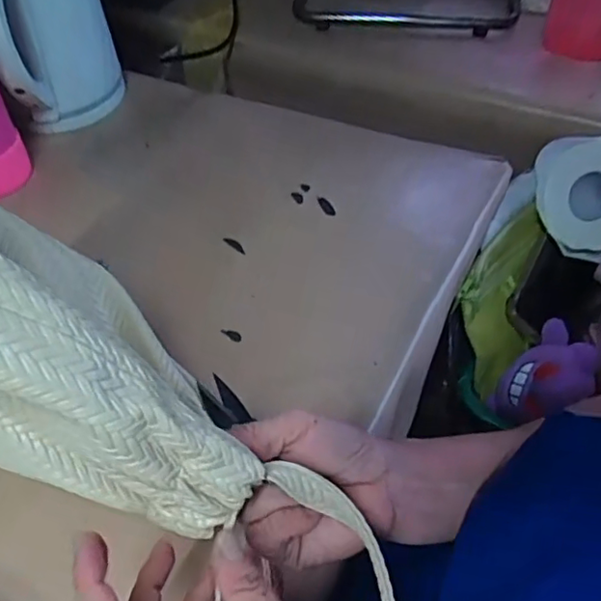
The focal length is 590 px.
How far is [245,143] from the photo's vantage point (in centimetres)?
65.9

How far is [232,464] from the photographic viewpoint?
25.8cm

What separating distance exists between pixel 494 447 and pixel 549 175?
41.9cm

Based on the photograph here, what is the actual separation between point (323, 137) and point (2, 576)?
52.2 centimetres

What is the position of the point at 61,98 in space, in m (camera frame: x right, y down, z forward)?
(-0.264, -0.213, 0.665)

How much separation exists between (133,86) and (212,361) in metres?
0.439

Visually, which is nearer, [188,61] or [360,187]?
[360,187]

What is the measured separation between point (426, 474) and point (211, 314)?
248 millimetres

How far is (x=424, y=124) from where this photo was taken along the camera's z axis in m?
0.810

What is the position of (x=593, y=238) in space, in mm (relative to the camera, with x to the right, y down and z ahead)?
(295, -54, 668)

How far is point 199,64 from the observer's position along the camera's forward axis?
0.867 meters

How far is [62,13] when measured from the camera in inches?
25.40

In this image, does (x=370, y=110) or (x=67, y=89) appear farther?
(x=370, y=110)

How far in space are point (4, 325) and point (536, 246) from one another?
0.594m

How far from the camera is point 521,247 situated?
67.0cm

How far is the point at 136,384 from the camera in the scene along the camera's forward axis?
0.242m

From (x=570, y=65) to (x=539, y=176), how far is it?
0.208 meters

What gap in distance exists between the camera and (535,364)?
1.943 ft

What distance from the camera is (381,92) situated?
83.2cm

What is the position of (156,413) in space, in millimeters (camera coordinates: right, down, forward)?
(-61, 48, 239)

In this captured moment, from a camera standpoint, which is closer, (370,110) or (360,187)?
(360,187)
